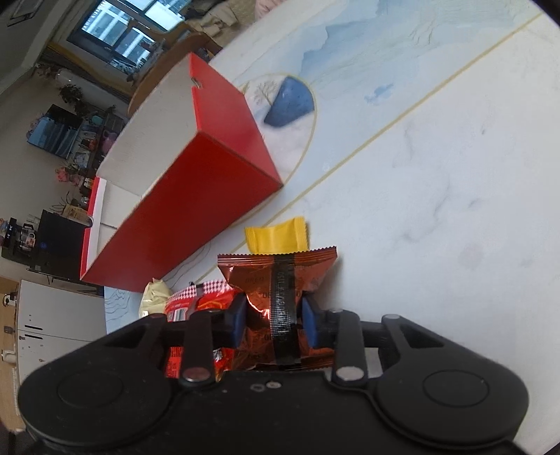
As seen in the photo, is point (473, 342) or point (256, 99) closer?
point (473, 342)

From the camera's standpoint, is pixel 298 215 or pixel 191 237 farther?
pixel 191 237

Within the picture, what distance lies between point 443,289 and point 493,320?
0.043 meters

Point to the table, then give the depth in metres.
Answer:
(438,175), 0.161 metres

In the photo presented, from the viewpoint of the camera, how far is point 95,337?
157.2 centimetres

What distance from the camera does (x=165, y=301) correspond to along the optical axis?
27.9 cm

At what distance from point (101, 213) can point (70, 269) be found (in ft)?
6.861

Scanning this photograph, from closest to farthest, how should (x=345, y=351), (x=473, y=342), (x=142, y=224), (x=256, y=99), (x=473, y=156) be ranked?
1. (x=345, y=351)
2. (x=473, y=342)
3. (x=473, y=156)
4. (x=142, y=224)
5. (x=256, y=99)

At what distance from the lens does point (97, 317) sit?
1693mm

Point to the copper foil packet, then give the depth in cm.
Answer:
(280,280), 13.2 cm

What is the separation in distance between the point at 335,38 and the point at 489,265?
318mm

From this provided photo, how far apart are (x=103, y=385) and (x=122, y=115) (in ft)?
16.146

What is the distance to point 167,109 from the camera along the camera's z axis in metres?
0.327

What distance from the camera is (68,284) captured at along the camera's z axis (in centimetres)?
174.3

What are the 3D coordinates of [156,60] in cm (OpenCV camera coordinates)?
(-147.9, -221.5, 240.0)

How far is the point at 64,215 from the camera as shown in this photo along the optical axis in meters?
1.927

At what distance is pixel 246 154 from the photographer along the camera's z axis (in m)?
0.212

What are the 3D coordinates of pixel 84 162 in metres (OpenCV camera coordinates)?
(-2.583, -1.034, 2.696)

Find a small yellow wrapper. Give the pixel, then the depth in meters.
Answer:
[277, 238], 0.221 meters

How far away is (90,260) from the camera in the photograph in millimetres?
314
